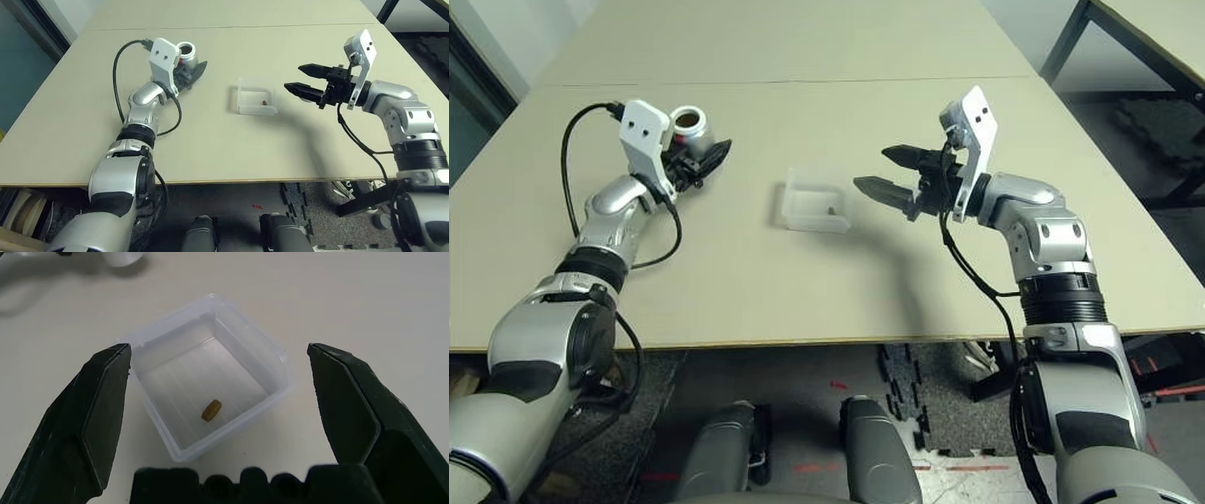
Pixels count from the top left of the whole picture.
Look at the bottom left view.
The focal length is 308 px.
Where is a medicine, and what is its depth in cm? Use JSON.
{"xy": [211, 411], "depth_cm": 23.6}
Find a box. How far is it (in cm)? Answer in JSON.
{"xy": [211, 375], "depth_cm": 26.9}
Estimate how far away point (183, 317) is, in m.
0.276
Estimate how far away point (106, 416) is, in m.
0.094
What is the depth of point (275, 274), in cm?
35.3
